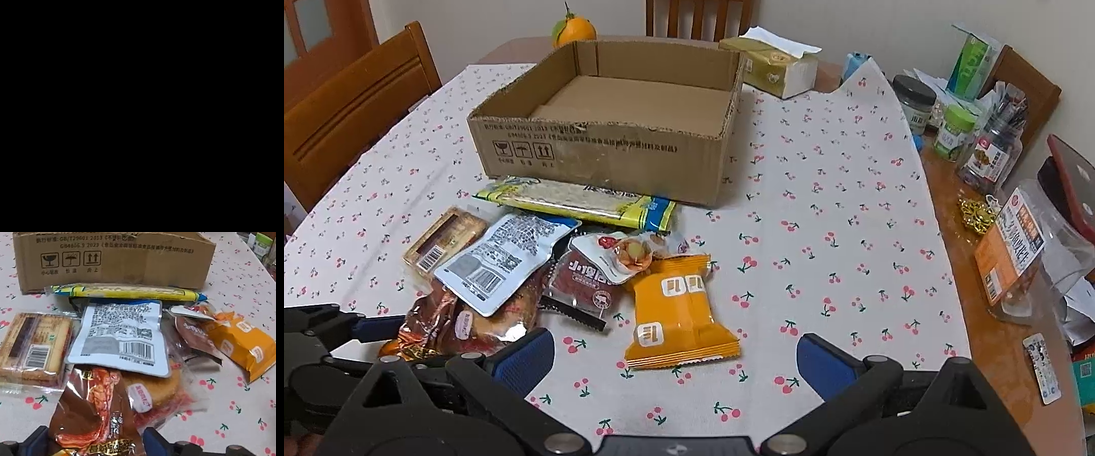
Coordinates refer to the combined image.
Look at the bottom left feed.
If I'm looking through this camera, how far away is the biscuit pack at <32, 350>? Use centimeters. 18.2cm
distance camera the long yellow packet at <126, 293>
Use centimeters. 24.6cm
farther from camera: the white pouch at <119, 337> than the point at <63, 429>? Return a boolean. true
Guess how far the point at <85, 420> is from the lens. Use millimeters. 146mm
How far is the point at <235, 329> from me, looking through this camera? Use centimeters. 24.7cm
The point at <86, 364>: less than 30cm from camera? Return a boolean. true
